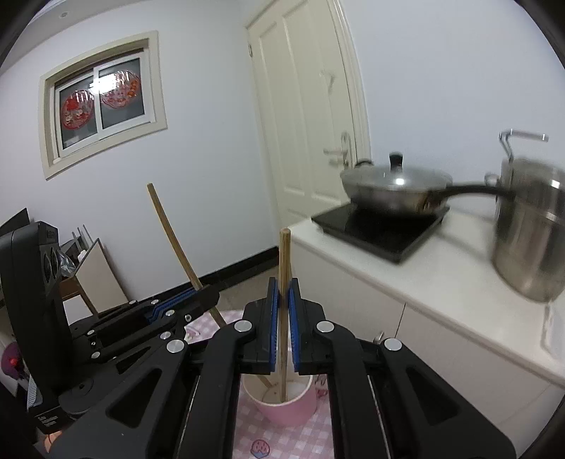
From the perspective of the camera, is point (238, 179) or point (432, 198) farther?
point (238, 179)

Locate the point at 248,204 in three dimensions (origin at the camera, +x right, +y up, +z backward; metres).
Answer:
(-0.259, 0.201, -1.695)

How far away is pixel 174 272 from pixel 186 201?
0.563m

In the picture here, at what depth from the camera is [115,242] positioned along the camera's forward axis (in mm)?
1241

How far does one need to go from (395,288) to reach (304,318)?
12.69 inches

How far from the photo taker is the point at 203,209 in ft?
5.022

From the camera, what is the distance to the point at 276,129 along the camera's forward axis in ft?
4.428

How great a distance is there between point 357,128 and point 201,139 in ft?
3.484

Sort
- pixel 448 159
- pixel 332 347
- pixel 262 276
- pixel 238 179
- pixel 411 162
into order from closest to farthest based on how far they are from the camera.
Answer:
pixel 332 347 → pixel 448 159 → pixel 411 162 → pixel 238 179 → pixel 262 276

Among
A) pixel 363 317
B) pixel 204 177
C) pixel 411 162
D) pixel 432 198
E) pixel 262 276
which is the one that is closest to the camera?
pixel 432 198

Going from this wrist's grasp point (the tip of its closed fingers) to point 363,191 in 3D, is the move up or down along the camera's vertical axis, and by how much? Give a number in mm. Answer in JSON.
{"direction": "up", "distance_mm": 125}

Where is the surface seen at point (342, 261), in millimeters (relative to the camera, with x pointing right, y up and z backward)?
(131, -65, -449)

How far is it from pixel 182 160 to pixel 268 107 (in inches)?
27.40

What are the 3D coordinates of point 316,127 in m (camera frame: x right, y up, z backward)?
(0.181, 0.530, -1.034)

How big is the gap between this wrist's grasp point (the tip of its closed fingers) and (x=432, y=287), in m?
0.334

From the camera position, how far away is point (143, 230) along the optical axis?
52.76 inches

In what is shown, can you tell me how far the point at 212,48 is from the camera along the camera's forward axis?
3.762 feet

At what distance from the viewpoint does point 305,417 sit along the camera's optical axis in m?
0.204

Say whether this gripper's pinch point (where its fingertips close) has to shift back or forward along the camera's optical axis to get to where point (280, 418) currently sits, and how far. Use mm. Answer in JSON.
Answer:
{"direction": "forward", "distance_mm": 46}

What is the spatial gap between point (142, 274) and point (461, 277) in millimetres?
1801

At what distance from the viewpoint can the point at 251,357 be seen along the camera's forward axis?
6.6 cm

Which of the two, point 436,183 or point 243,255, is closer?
point 436,183

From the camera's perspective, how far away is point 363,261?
43.4cm

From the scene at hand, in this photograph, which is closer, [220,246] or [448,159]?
[448,159]

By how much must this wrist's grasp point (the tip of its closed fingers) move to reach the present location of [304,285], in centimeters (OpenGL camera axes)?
(6.7, -12.1, -48.8)

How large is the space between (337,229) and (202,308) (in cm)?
41.0

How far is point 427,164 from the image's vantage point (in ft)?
2.013
